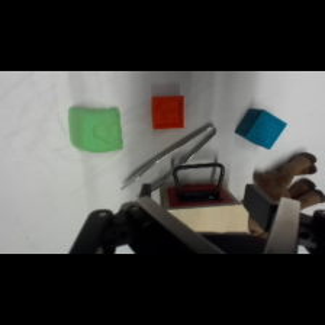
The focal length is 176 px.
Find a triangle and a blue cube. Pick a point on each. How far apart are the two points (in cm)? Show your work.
Triangle: at (95, 128), depth ≈ 31.6 cm
Blue cube: at (260, 128), depth ≈ 33.8 cm
Offset across the image ≈ 31.0 cm
Depth offset = 33.8 - 31.6 = 2.2 cm
Total distance = √(offset across the image² + depth offset²) = √(31.0² + 2.2²) = 31.1 cm
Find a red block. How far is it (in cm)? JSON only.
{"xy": [167, 112], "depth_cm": 30.9}
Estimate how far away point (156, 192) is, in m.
0.401
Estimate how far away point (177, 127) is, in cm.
31.7
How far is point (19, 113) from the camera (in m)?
0.343
